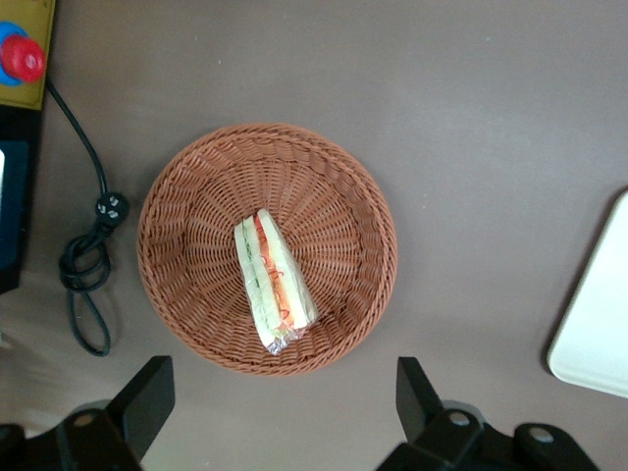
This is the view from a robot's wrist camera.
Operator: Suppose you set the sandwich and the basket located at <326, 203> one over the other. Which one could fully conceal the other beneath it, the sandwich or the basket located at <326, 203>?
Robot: the basket
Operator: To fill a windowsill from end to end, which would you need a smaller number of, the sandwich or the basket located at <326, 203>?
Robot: the basket
